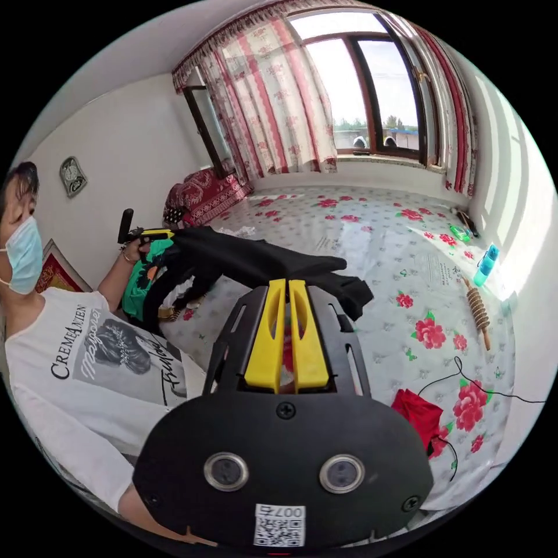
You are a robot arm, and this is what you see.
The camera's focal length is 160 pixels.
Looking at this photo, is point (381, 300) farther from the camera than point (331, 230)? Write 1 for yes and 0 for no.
0
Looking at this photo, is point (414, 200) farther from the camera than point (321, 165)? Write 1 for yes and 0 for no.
0
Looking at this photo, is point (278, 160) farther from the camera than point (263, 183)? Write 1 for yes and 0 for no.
0
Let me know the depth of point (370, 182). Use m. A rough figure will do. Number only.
1.4
